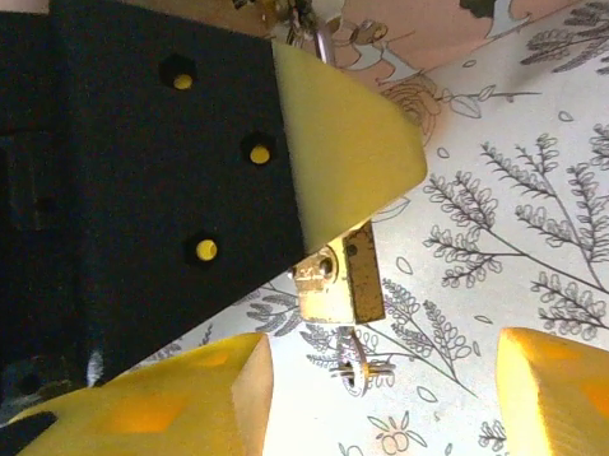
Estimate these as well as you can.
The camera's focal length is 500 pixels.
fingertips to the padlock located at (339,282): 0.017 m.
